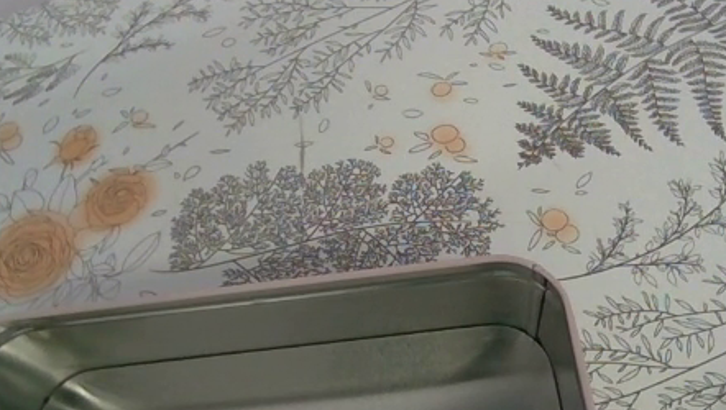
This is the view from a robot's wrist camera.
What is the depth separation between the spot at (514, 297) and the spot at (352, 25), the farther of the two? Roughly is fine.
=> 12 cm.
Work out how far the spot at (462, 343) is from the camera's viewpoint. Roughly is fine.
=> 24 cm.
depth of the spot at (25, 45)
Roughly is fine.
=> 36 cm.
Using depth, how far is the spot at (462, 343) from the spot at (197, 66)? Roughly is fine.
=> 19 cm.
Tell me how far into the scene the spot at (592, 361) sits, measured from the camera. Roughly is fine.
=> 24 cm.
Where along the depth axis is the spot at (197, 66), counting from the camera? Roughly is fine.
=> 34 cm.
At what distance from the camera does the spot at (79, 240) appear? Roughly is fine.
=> 30 cm.
